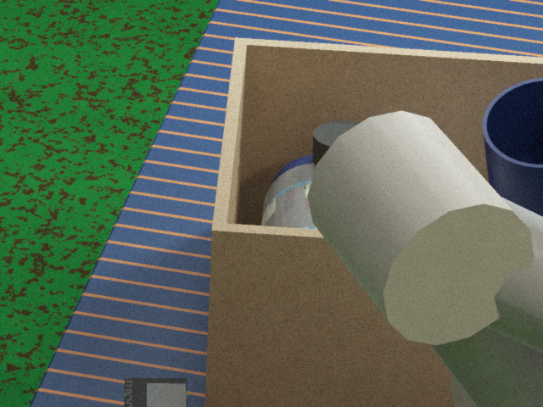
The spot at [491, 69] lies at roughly 5.9 feet from the camera.
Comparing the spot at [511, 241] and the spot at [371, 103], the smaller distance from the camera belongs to the spot at [511, 241].
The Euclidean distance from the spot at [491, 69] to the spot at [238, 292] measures 1.0 feet.
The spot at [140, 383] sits 5.5 feet from the camera.
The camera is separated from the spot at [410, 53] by 5.9 feet.
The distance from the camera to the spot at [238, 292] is 5.3 feet.
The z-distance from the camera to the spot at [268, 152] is 6.1 feet.
